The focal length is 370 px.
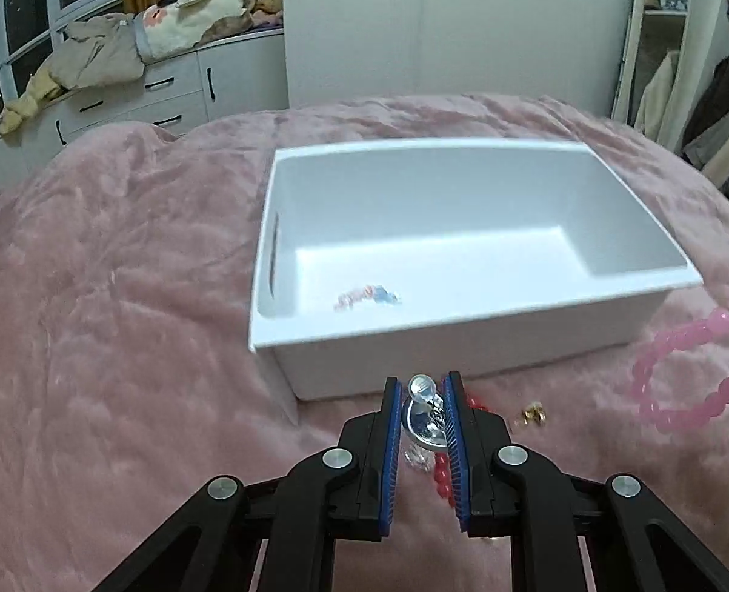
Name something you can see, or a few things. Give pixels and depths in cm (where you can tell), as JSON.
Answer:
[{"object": "clear bead bracelet", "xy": [420, 388]}, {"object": "pink plush bed cover", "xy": [79, 359]}, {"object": "red bead bracelet", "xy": [442, 472]}, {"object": "white open box", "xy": [449, 354], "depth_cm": 21.5}, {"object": "small multicoloured trinket", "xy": [367, 293], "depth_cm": 31.2}]

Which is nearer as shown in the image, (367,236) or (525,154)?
(525,154)

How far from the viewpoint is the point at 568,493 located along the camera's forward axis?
0.199ft

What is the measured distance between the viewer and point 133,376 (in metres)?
0.235

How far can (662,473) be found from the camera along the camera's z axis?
0.181 meters

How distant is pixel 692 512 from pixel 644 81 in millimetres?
2353

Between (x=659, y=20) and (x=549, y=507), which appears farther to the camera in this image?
(x=659, y=20)

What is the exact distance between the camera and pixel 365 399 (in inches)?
9.70

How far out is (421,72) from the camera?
99.8cm

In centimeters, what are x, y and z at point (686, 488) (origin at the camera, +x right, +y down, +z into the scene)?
(22.7, 14.4, 16.7)

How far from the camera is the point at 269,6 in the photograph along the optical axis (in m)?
1.071

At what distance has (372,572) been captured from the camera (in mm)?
167

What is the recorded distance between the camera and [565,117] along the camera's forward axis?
50.9cm

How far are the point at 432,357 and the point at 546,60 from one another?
1295 millimetres

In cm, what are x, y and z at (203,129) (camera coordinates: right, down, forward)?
(-27.0, -26.6, 52.4)

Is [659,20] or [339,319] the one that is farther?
[659,20]

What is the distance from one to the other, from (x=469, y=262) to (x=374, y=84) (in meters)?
0.910

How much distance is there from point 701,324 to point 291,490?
384mm
